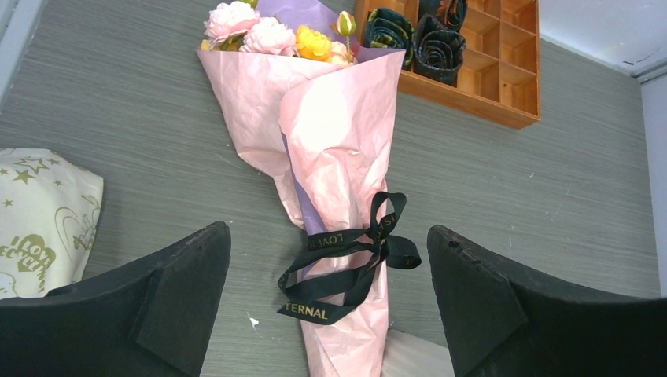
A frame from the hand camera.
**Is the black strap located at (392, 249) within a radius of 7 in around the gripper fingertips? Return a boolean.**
False

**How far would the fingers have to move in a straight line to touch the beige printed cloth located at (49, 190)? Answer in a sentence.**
The beige printed cloth located at (49, 190) lies roughly 12.1 in from the fingertips.

